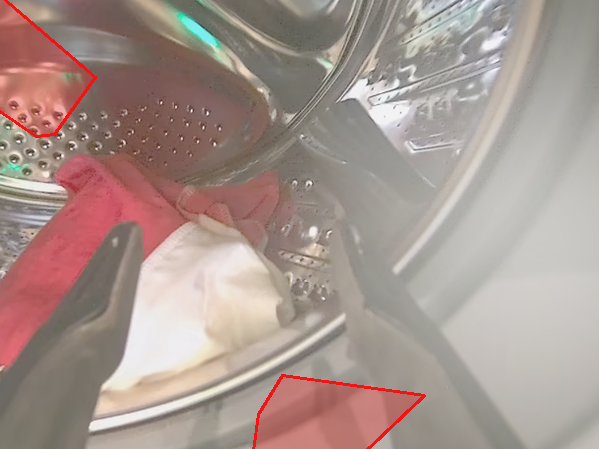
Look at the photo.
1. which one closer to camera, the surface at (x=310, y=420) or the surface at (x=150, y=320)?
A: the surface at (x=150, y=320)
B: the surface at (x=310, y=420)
B: the surface at (x=310, y=420)
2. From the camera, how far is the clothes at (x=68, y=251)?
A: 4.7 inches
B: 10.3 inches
B: 10.3 inches
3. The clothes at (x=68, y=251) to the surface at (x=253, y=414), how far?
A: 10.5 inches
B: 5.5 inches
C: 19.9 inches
B: 5.5 inches
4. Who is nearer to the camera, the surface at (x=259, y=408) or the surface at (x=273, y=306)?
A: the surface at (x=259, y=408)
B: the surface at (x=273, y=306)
A: the surface at (x=259, y=408)
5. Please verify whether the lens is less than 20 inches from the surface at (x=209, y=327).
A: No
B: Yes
B: Yes
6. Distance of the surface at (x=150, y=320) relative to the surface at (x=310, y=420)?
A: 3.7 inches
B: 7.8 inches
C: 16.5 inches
A: 3.7 inches
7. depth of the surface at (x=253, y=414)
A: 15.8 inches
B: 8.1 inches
B: 8.1 inches
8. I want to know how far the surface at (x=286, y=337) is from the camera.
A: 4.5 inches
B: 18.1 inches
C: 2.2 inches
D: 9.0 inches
D: 9.0 inches
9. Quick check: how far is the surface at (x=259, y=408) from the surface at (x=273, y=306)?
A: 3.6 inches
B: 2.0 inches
B: 2.0 inches
